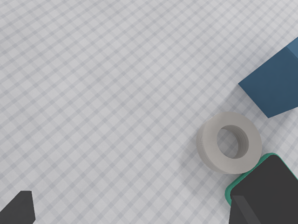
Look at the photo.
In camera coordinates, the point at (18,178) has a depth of 7.3 inches.
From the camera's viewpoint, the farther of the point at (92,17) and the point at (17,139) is the point at (92,17).
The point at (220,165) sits 7.6 inches from the camera.
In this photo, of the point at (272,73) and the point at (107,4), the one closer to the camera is the point at (272,73).
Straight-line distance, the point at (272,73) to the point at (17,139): 9.4 inches.
